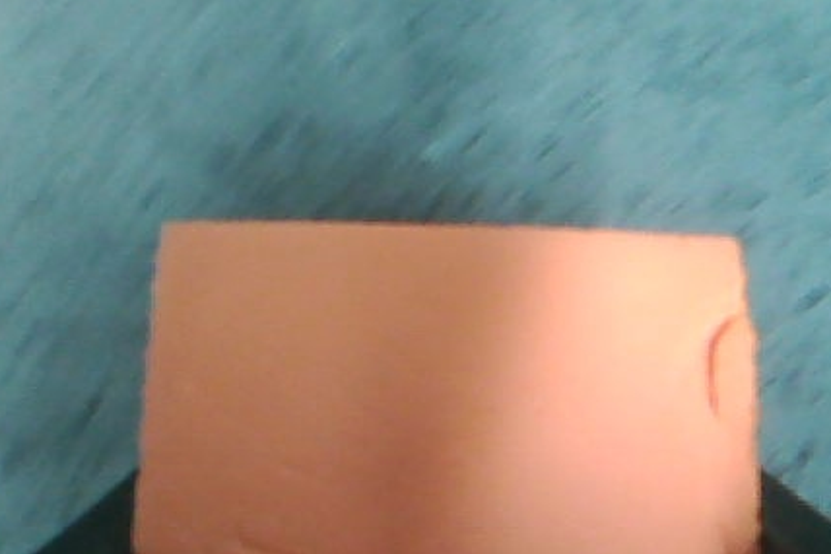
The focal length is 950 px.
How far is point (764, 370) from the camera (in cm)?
15.5
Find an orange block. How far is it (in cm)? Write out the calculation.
Location: (447, 523)
Edges: (136, 515), (758, 515)
Apparent span = 758 − 136 = 622 px
Physical span ≈ 6.0 cm
Depth = focal length × physical span ÷ apparent span = 950 × 6.0 ÷ 622 = 9.2 cm
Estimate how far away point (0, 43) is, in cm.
17.2
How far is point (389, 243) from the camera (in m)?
0.097
